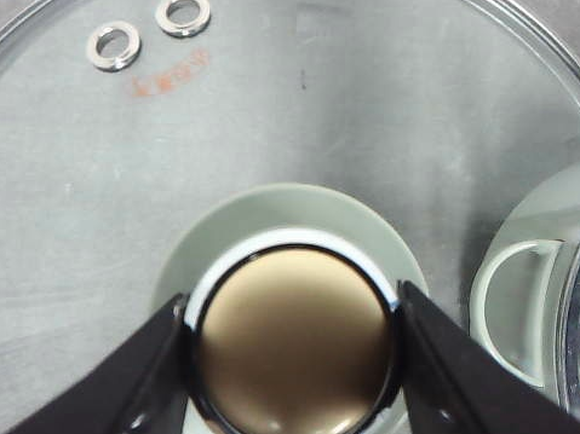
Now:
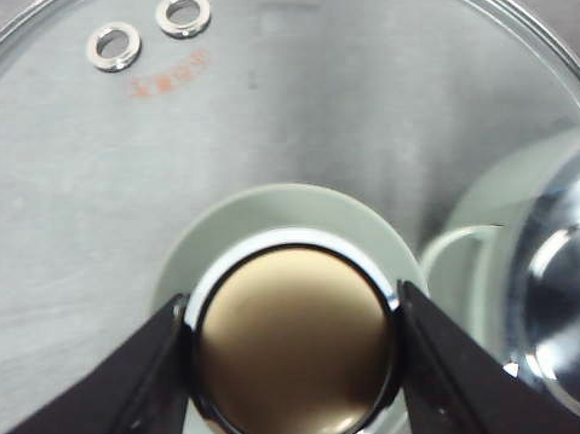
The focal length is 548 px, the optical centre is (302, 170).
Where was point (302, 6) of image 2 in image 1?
[355, 11]
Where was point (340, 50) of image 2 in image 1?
[392, 56]
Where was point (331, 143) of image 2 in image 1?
[378, 149]
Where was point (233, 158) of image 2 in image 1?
[280, 159]
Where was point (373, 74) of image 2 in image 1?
[423, 82]
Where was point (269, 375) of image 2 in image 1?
moved
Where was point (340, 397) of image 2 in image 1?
moved
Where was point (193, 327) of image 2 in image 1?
on the gripper
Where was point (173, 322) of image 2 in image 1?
on the gripper
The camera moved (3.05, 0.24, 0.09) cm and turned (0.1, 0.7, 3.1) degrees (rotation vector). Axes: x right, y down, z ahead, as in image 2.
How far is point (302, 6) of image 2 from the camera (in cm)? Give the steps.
Match in image 1: (355, 11)
Lens distortion: small
With the camera's turn undone = (355, 11) rotated by (-0.1, -0.7, -3.1) degrees = (340, 10)
Disparity in x = 340 − 302 = 38 px
Pixels from centre = 340 − 302 = 38 px
Depth = (focal length × move right − pixels from centre × move ahead) / disparity = (548 × 3.05 − 38 × 0.09) / 38 = (1671.4 − 3.42) / 38 = 1667.98 / 38 = 43.9 cm
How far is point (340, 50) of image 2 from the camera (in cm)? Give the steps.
Match in image 1: (392, 56)
Lens distortion: small
With the camera's turn undone = (392, 56) rotated by (-0.1, -0.7, -3.1) degrees = (379, 53)
Disparity in x = 379 − 340 = 39 px
Pixels from centre = 379 − 302 = 77 px
Depth = (focal length × move right − pixels from centre × move ahead) / disparity = (548 × 3.05 − 77 × 0.09) / 39 = (1671.4 − 6.93) / 39 = 1664.47 / 39 = 42.7 cm
